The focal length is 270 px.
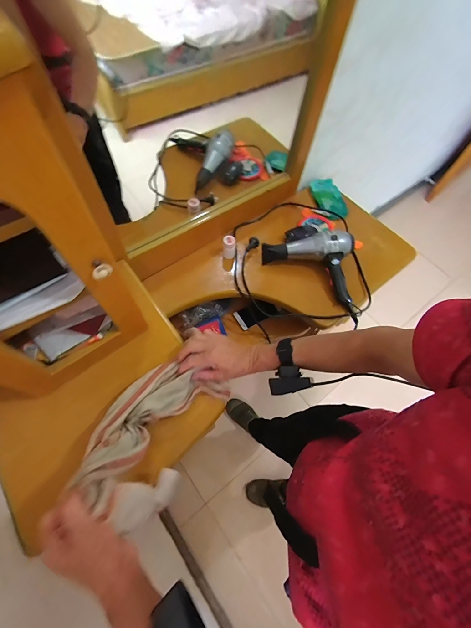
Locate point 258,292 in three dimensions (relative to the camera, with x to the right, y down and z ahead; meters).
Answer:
(0.072, -0.068, 0.861)

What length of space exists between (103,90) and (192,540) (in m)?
2.50

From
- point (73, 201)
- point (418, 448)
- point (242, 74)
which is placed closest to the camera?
point (418, 448)

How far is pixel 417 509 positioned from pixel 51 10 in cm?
115.1

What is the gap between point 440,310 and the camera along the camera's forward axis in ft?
0.90

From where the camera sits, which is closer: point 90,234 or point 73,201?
point 73,201

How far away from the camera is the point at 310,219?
87.1cm

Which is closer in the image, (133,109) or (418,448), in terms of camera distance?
(418,448)

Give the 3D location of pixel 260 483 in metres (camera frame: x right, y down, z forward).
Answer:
(0.102, 0.698, 1.133)

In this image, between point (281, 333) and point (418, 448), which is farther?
point (281, 333)

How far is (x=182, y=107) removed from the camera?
69.41 inches

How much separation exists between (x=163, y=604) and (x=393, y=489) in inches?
9.58

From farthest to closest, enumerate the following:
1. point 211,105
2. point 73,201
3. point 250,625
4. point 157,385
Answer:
point 211,105, point 250,625, point 157,385, point 73,201

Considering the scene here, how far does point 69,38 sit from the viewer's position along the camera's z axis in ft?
2.36

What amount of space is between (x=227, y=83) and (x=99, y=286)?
176.2 centimetres

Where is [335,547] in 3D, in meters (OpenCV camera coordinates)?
(0.094, 0.220, 0.259)

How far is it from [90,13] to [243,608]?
314.9cm

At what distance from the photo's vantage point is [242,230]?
3.111 ft

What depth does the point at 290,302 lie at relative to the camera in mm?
840

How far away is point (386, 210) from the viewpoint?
2.03 metres

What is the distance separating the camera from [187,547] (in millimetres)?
1058

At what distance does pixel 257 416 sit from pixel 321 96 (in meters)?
1.16

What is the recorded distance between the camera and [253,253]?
0.83 metres
